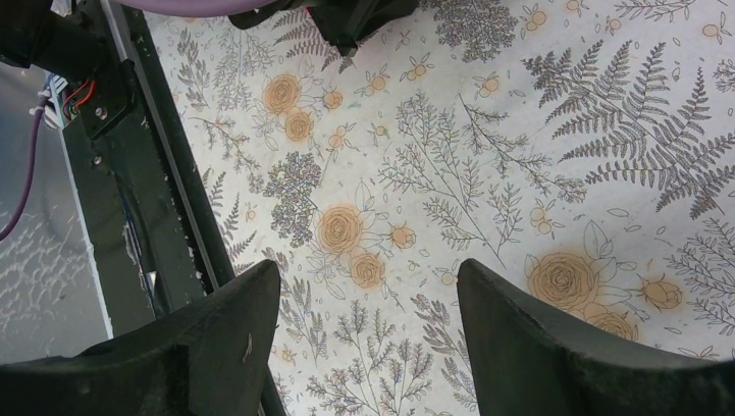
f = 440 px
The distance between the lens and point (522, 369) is 84 mm.
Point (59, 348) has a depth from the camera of 466 mm.
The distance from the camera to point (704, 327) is 254 mm.
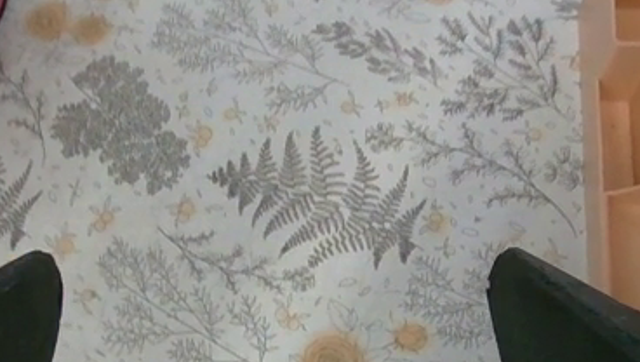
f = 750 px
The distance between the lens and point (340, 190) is 542 mm.
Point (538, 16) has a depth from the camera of 577 mm.
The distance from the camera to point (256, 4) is 603 mm.
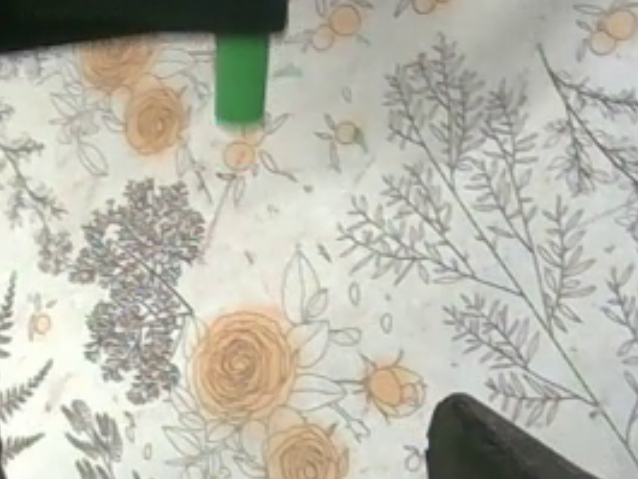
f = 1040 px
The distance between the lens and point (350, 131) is 367 mm.
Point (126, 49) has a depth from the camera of 419 mm.
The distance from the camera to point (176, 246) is 383 mm.
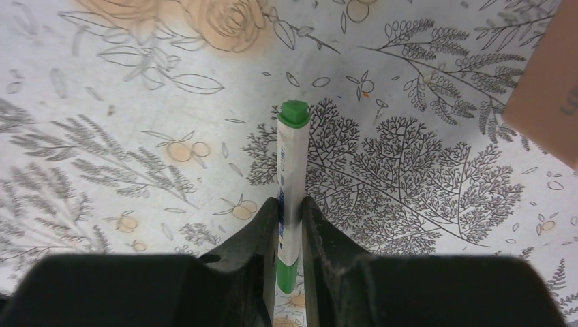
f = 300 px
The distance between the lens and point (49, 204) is 159 mm.
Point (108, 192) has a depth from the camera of 156 mm.
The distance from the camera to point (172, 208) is 162 mm.
